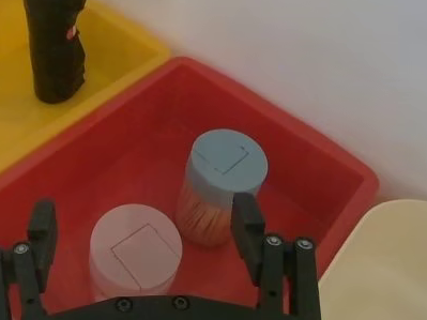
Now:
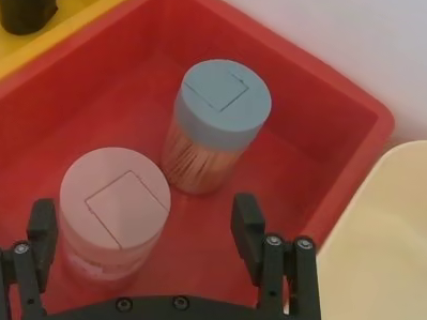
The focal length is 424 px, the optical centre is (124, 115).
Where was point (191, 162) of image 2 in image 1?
[200, 217]
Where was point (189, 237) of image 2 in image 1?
[201, 285]
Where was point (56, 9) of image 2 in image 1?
[83, 81]
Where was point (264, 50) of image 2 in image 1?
[264, 120]
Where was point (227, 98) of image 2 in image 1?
[230, 163]
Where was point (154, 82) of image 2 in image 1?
[169, 146]
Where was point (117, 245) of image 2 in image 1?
[137, 287]
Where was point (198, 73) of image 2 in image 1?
[205, 141]
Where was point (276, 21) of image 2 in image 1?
[274, 94]
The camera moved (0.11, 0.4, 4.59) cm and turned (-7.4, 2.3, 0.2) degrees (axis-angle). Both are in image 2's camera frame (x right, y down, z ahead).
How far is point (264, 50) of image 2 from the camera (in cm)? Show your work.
Same point in image 1: (264, 120)
Lens distortion: small
Corrected for the turn = (264, 120) rotated by (7.4, -2.3, -0.2) degrees = (246, 65)
Parallax in x = 246 − 264 = -18 px
Pixels from centre = 246 − 124 = 122 px
Depth = (focal length × move right − pixels from centre × move ahead) / parallax = (424 × 0.11 − 122 × 4.59) / (-18) = (46.64 − 559.98) / (-18) = -513.34 / (-18) = 28.5 cm
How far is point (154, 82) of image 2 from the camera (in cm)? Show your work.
Same point in image 1: (169, 146)
Lens distortion: small
Corrected for the turn = (169, 146) rotated by (7.4, -2.3, -0.2) degrees = (152, 91)
Parallax in y = 91 − 82 = 9 px, too small to triangulate
Estimated depth ≈ 33.4 cm
